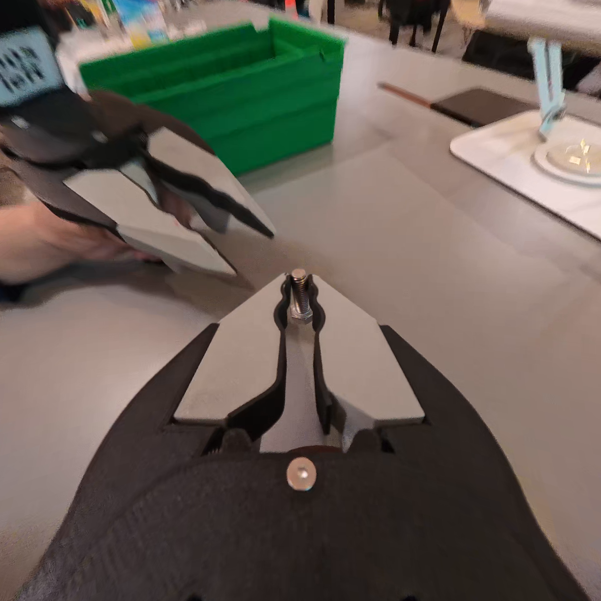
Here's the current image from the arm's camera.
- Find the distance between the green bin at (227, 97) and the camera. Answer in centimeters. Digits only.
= 25.6
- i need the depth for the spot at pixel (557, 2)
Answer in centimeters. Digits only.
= 17.1
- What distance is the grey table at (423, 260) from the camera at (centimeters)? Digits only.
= 22.4
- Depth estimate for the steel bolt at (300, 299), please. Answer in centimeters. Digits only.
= 14.4
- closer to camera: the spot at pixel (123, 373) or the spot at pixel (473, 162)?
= spot at pixel (123, 373)
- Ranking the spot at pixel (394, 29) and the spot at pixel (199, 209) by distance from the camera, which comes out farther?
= spot at pixel (394, 29)
